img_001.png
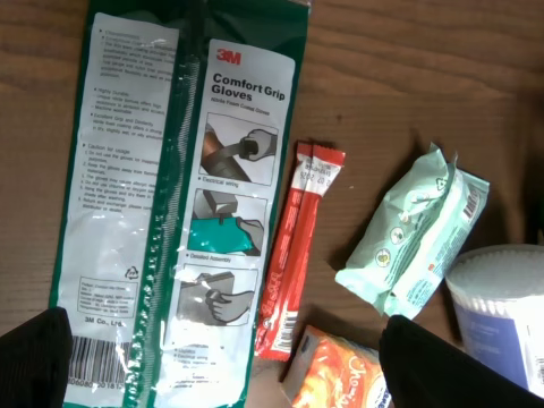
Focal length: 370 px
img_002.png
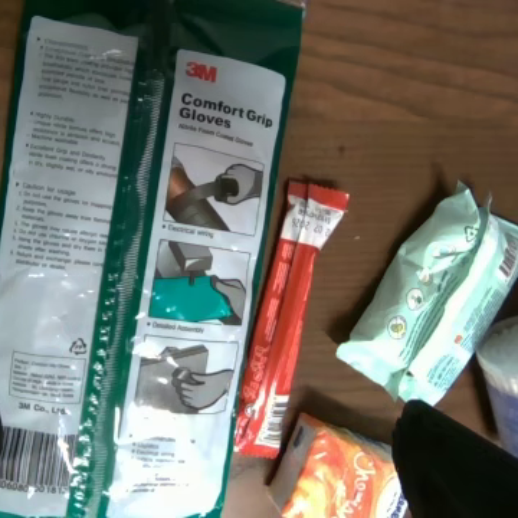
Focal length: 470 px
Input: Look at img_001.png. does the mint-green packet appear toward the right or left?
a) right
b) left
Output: a)
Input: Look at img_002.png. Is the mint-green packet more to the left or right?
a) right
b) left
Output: a)
